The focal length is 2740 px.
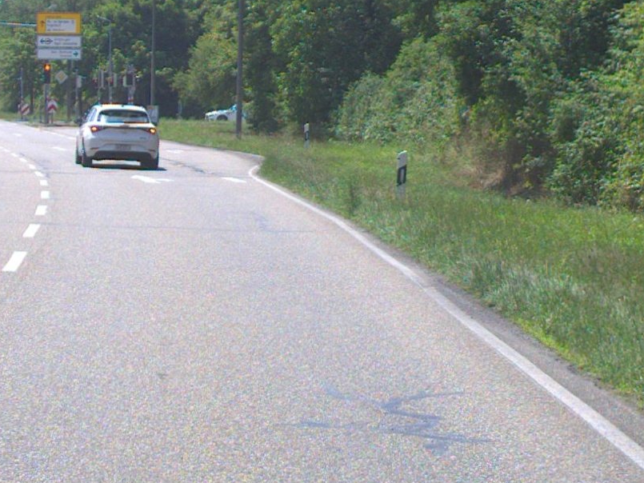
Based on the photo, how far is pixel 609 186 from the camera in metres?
43.6

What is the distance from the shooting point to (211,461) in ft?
39.2

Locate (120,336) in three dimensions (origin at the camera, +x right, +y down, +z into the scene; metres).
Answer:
(-1.34, 0.62, 18.13)

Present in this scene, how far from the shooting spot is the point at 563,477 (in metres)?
11.8

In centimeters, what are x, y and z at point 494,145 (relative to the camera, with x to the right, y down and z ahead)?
(400, -220, 6353)

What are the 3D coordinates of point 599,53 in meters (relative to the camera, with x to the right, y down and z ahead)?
(4.71, -3.16, 46.63)

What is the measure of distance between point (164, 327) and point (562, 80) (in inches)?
1110

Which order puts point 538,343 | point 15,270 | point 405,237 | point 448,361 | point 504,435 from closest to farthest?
point 504,435, point 448,361, point 538,343, point 15,270, point 405,237

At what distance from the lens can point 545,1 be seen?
4843cm

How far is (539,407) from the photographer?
47.4 ft

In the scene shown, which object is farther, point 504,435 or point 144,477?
point 504,435

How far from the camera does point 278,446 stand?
41.2 ft

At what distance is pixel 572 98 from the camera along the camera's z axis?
46369 mm

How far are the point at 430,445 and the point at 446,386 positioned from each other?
112 inches

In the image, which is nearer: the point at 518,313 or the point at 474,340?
the point at 474,340

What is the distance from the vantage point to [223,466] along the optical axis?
11.7 m

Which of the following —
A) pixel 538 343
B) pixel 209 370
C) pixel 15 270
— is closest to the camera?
pixel 209 370

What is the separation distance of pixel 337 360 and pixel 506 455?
15.3ft

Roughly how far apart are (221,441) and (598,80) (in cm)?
3450

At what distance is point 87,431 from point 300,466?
1473 millimetres

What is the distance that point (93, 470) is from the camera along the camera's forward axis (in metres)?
11.6

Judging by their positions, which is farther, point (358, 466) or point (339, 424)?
point (339, 424)

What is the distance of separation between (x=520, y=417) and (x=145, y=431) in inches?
82.6
